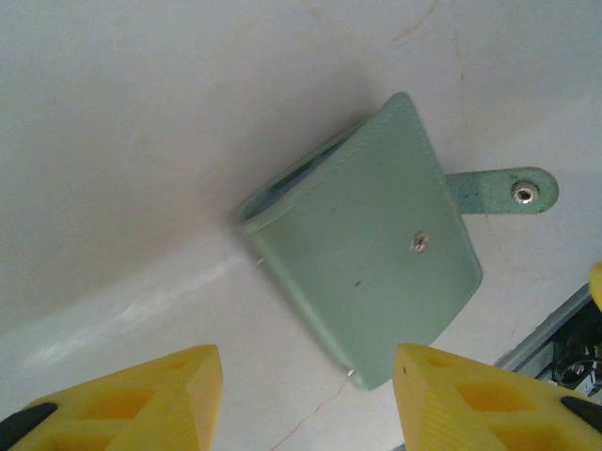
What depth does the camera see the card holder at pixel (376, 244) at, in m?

0.137 m.

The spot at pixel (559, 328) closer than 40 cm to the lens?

Yes.

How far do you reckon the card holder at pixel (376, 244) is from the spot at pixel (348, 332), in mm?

38 mm.

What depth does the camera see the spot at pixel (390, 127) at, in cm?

12.7 cm.

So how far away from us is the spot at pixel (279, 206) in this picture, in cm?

11.8 cm.

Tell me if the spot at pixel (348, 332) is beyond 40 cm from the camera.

No.

